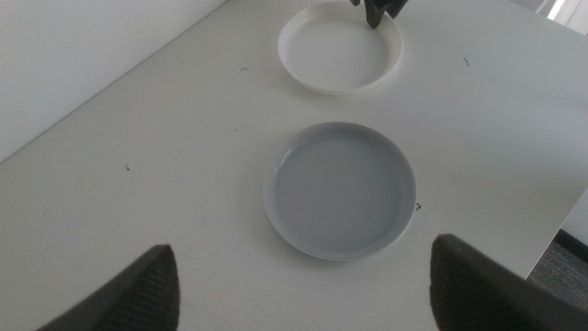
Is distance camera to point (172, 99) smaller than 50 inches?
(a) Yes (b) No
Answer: (a) Yes
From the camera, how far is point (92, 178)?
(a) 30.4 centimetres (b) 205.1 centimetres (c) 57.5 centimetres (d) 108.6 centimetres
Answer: (c) 57.5 centimetres
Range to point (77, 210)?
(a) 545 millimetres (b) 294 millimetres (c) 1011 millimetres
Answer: (a) 545 millimetres
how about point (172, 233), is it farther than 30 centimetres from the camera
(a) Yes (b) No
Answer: (a) Yes
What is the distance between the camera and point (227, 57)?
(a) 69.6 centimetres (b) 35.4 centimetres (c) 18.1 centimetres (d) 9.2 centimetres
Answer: (a) 69.6 centimetres
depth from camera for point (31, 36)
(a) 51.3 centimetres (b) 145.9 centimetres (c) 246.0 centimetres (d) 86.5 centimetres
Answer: (a) 51.3 centimetres
